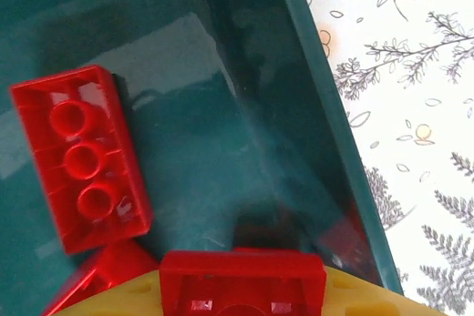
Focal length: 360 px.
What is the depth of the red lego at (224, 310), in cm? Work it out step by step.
Physical size ~ 3.0 cm
Endpoints: (163, 310), (321, 310)
Apparent size = 321 - 163 = 158 px
Depth = focal length * physical size / apparent size = 360 * 3.0 / 158 = 6.8 cm
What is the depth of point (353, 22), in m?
0.158
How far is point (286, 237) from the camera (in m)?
0.161
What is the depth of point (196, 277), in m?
0.066
